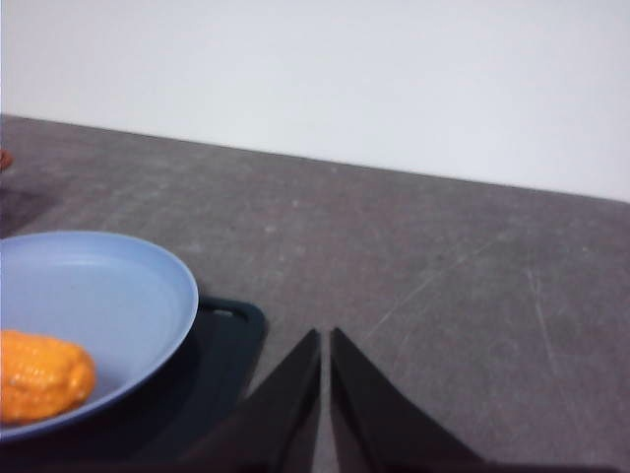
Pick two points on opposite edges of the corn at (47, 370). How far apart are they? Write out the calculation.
Physical span ~ 4.2 cm
Endpoints: (47, 336), (47, 418)
Apparent span = 418 - 336 = 82 px
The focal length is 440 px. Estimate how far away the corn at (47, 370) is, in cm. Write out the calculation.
Distance from the camera = focal length * physical span / apparent span = 440 * 4.2 / 82 = 22.5 cm
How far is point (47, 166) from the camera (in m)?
0.566
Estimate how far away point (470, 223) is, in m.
0.561
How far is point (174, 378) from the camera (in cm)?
27.9
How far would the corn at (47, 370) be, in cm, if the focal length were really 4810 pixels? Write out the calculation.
Distance from the camera = focal length * physical span / apparent span = 4810 * 4.2 / 82 = 246.4 cm
